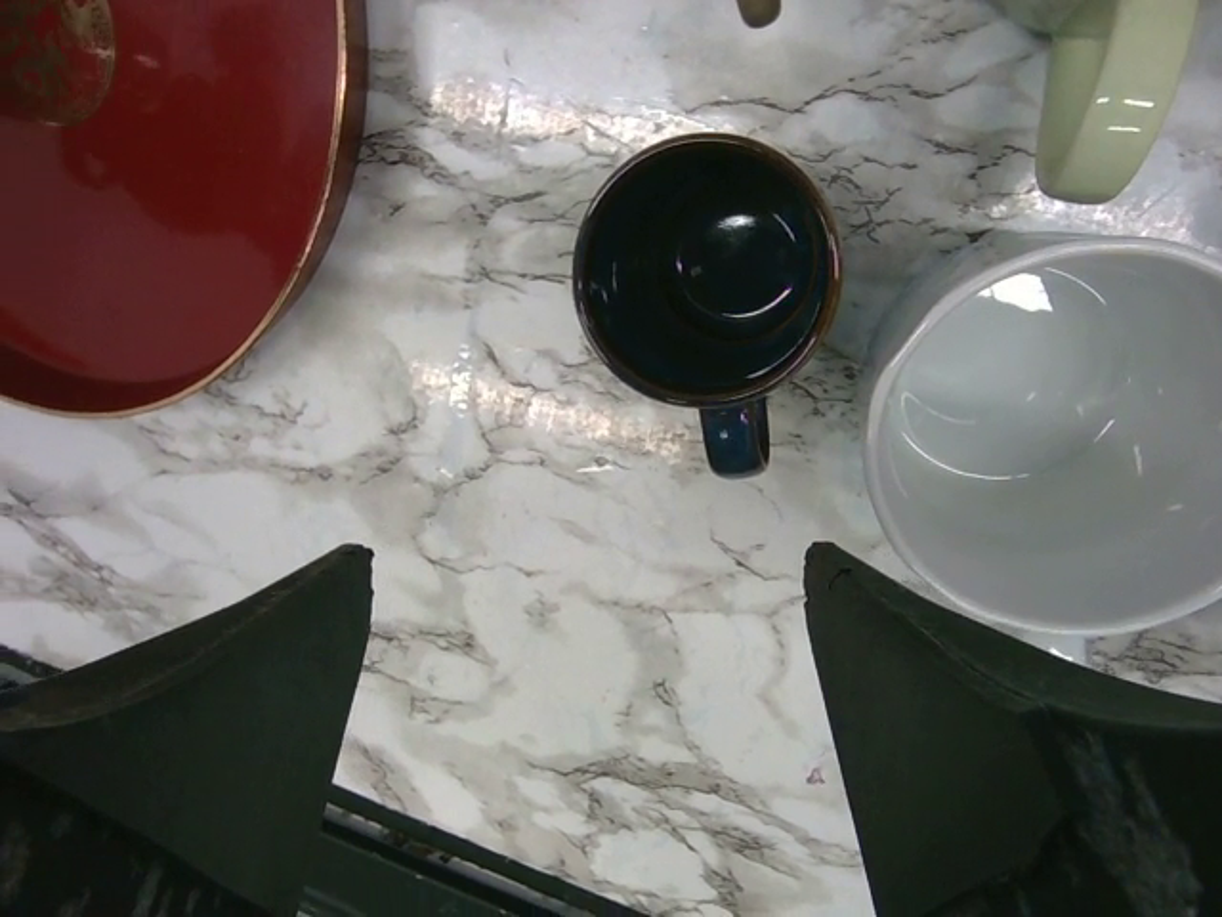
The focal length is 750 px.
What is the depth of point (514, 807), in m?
0.35
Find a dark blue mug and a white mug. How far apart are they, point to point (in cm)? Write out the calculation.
Dark blue mug: at (707, 258), depth ≈ 24.1 cm
White mug: at (1045, 371), depth ≈ 23.4 cm
Difference across the image ≈ 11.2 cm
Depth difference = 24.1 − 23.4 = 0.7 cm
Straight-line distance = √(difference across the image² + depth difference²) = √(11.2² + 0.7²) = 11.2 cm
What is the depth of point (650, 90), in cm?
24.1
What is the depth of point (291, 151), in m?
0.28
